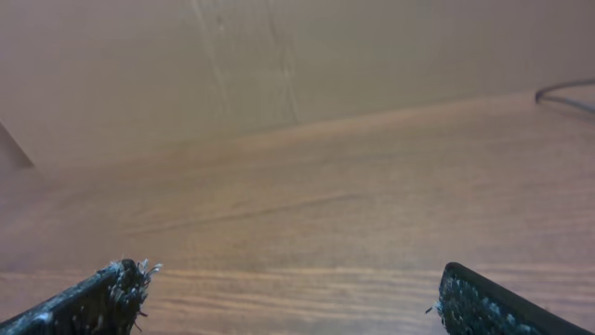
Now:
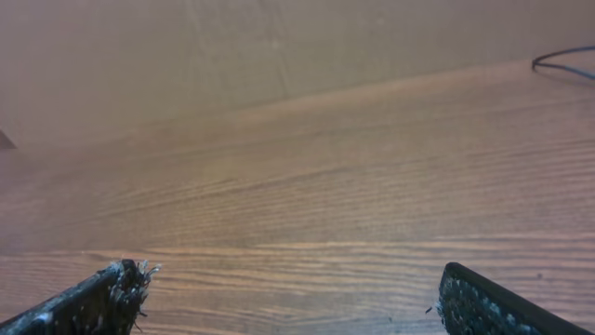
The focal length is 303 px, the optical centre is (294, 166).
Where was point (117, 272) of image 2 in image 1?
on the gripper
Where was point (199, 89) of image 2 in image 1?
[212, 115]
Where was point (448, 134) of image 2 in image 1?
[454, 164]
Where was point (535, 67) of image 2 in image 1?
[538, 99]
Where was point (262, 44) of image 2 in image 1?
[274, 73]
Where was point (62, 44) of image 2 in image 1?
[86, 70]
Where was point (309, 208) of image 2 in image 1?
[318, 235]
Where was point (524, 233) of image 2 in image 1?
[530, 265]
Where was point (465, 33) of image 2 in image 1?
[469, 67]
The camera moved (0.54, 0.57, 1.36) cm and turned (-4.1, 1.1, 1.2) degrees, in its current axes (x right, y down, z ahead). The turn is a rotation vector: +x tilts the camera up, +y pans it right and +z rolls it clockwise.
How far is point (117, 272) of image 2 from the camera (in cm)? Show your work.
Match in image 1: it moves with the camera, so can't triangulate
Estimated depth ≈ 8.2 cm
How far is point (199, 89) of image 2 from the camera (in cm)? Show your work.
Match in image 1: (212, 115)
Lens distortion: small
Without the rotation = (212, 115) rotated by (4.1, -1.1, -1.2) degrees = (203, 94)
Disparity in y = 94 − 89 = 5 px, too small to triangulate
Estimated depth ≈ 64.6 cm
